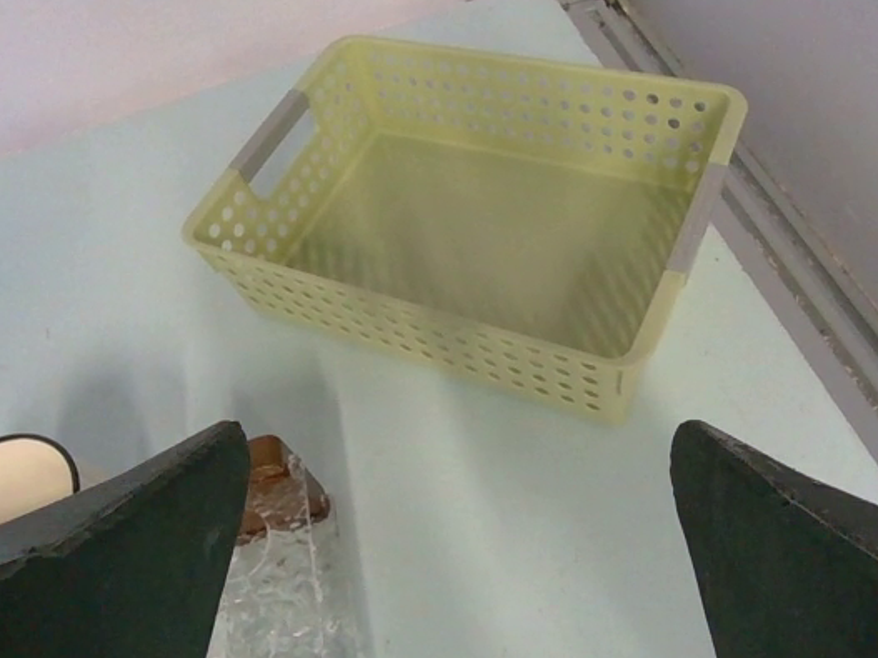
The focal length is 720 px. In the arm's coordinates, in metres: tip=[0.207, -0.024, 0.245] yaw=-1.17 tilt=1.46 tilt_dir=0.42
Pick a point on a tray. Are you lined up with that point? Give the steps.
Tray: pixel (463, 352)
Going straight down, the gripper lands at: (556, 651)
Error right in the picture ≈ -0.036 m
Error up in the picture ≈ 0.149 m
Picture right, in the arm's axes = (cos(yaw), sin(yaw)) = (cos(-1.17), sin(-1.17)) = (0.390, -0.921)
Picture up, in the arm's axes = (-sin(yaw), cos(yaw)) = (0.921, 0.390)
Move = error right × picture right + error up × picture up = -0.036 × (0.390, -0.921) + 0.149 × (0.921, 0.390) = (0.123, 0.091) m
Target = tip + move = (0.207, -0.024) + (0.123, 0.091) = (0.330, 0.067) m
Distance to move = √(0.123² + 0.091²) = 0.153 m
Lined up (within 0.02 m)? 0.153 ≥ 0.02, so no
